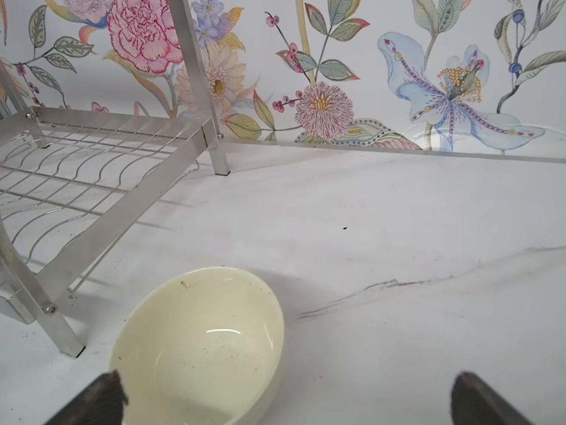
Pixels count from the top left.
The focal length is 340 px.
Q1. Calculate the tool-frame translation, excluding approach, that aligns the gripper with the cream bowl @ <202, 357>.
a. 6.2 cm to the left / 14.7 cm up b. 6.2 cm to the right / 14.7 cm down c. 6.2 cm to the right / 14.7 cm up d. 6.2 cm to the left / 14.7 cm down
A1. d

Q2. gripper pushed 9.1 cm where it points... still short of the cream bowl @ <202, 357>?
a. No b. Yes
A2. b

